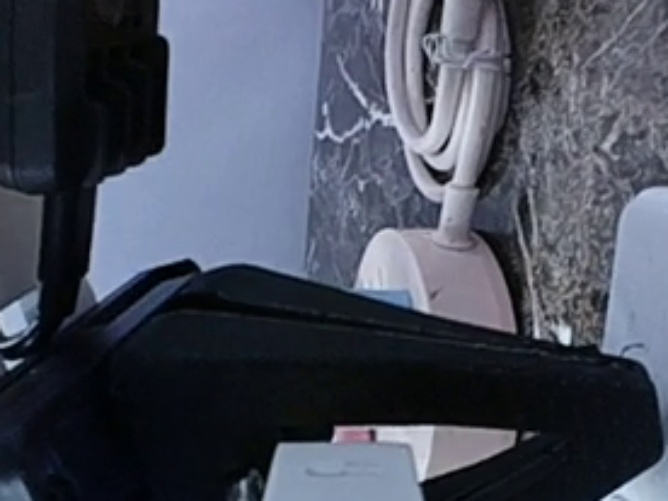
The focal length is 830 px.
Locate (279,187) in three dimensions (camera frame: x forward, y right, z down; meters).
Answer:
(0.563, -0.037, -0.043)

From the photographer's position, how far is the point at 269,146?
0.556 meters

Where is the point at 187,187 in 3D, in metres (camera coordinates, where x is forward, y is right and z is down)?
(0.557, -0.099, -0.044)

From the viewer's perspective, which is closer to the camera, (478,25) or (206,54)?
(478,25)

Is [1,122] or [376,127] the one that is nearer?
[1,122]

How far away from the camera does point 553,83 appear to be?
0.226 meters

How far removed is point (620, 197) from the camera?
191 millimetres

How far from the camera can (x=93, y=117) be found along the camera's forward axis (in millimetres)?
116

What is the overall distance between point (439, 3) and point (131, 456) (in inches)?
9.85

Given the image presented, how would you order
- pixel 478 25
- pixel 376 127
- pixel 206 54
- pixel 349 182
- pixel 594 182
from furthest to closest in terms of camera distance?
pixel 206 54, pixel 349 182, pixel 376 127, pixel 478 25, pixel 594 182

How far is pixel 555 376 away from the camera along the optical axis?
0.115 m

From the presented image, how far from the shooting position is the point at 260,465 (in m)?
0.116

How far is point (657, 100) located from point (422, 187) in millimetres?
144

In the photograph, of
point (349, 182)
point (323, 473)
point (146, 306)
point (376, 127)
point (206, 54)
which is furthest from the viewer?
point (206, 54)

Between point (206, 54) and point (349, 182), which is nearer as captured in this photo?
point (349, 182)

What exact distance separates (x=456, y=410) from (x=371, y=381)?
0.013 meters

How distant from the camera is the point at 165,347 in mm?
114

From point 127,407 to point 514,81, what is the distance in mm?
179

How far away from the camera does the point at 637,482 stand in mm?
129

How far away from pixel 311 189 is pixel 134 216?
0.121 m

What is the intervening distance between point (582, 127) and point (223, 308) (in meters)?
0.120

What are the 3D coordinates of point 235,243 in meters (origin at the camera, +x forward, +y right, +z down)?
(0.570, -0.067, -0.005)

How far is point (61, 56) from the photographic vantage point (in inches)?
4.26
